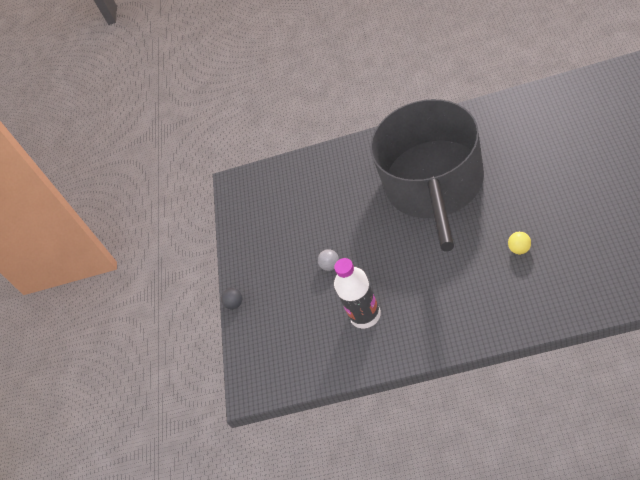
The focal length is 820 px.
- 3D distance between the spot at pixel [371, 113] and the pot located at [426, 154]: 1.4 meters
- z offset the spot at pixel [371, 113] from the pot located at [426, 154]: 1.4 meters
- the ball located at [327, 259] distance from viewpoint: 1.5 meters
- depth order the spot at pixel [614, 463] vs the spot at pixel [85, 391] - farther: the spot at pixel [85, 391]
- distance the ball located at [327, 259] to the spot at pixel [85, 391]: 1.4 meters
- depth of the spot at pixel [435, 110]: 1.6 meters
